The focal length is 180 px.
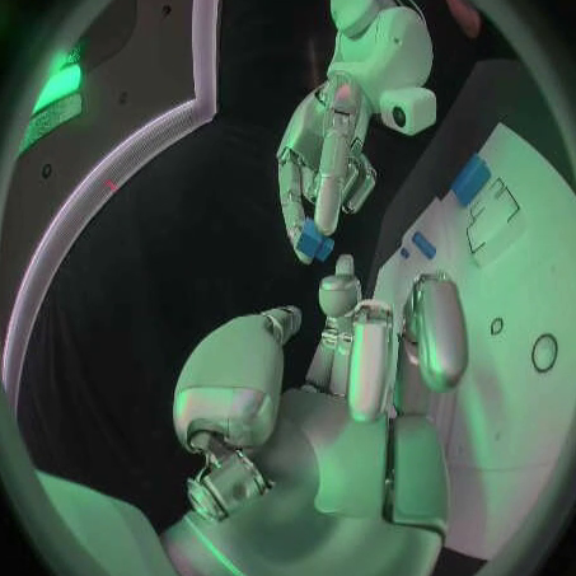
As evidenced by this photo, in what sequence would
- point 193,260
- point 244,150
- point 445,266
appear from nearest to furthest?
point 445,266 → point 193,260 → point 244,150

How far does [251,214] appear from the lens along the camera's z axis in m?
0.755

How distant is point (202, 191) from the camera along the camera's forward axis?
75.9cm

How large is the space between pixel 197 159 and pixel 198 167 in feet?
0.226

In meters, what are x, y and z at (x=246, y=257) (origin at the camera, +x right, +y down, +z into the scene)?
(-0.169, -0.098, 0.686)

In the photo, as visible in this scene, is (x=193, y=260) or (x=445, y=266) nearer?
(x=445, y=266)

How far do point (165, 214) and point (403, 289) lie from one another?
36.82 inches

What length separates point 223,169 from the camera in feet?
2.696

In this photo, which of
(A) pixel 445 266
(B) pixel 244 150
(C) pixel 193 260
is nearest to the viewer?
(A) pixel 445 266

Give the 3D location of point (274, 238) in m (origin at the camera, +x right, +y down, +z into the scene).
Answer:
(-0.060, -0.169, 0.729)

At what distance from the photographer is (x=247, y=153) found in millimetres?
883

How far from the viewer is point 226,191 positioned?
30.66 inches

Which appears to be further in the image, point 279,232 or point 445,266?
point 279,232

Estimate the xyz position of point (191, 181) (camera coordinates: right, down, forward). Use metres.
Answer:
(-0.513, -0.448, 0.771)

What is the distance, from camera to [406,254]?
0.873ft

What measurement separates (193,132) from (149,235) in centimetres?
72.1

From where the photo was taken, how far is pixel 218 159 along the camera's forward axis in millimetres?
843

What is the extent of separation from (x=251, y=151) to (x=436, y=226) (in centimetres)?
99.4

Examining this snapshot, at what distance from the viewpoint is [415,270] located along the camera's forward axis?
0.757ft

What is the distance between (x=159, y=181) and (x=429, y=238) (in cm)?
116.0

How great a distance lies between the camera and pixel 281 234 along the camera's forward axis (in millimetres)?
739

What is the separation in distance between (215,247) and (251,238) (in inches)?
5.99
